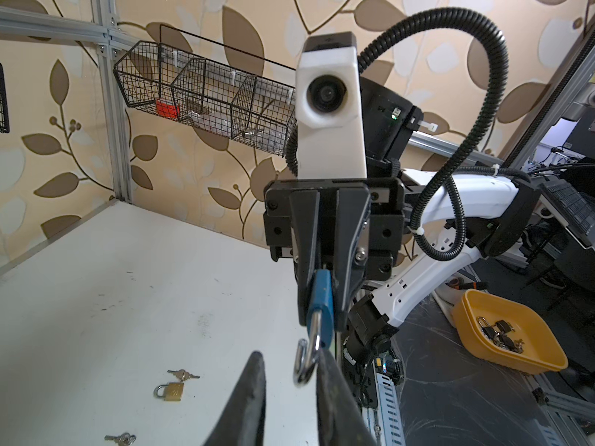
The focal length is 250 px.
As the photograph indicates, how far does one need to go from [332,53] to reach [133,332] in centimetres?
55.2

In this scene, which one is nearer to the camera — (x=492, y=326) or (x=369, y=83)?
(x=369, y=83)

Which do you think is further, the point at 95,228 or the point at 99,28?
the point at 95,228

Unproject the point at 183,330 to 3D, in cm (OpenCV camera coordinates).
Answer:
(-23.2, 20.5, 49.9)

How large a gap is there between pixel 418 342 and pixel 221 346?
48.5 centimetres

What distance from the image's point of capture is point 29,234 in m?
0.55

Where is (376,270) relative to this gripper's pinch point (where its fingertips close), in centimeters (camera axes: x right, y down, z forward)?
(6.0, -1.8, 9.0)

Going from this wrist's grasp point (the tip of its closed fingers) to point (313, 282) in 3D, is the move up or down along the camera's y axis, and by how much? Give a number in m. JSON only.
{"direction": "up", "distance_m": 0.024}

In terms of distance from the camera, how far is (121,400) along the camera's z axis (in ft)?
1.27

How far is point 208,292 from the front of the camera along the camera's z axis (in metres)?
0.59

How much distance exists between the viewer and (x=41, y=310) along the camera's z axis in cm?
45.8

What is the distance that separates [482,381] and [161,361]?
0.72 metres

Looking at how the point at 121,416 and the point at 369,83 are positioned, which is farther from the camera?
the point at 121,416

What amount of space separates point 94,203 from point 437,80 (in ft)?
3.14

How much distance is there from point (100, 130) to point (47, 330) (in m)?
0.49

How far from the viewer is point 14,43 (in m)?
0.44

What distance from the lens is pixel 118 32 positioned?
58.7cm

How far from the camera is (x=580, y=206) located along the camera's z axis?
62.9cm

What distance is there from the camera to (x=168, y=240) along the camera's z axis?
0.68 m

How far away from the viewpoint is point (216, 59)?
23.49 inches

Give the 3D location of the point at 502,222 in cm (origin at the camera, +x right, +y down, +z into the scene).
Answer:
(32.1, 0.0, 39.5)

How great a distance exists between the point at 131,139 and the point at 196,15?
38.3 cm

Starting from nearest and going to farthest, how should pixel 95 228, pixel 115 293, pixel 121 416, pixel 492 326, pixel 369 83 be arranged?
pixel 369 83 < pixel 121 416 < pixel 115 293 < pixel 95 228 < pixel 492 326

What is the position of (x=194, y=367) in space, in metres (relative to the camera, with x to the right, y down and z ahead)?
(-0.190, 0.248, 0.453)

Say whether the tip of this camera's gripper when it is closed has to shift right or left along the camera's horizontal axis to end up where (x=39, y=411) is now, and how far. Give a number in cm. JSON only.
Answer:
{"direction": "left", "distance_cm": 37.2}

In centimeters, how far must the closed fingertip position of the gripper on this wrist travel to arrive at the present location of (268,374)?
45.0

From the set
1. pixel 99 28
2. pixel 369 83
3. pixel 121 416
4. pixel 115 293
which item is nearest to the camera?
pixel 369 83
